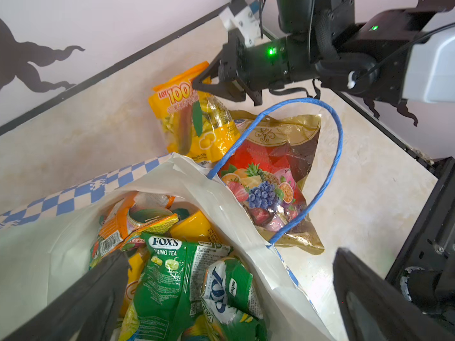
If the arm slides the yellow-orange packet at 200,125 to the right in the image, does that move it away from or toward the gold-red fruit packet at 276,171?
toward

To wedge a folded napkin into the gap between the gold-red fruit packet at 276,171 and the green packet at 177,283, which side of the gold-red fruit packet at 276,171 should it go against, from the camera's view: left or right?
left

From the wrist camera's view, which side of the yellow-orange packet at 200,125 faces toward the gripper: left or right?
right

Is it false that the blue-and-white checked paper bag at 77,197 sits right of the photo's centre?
yes

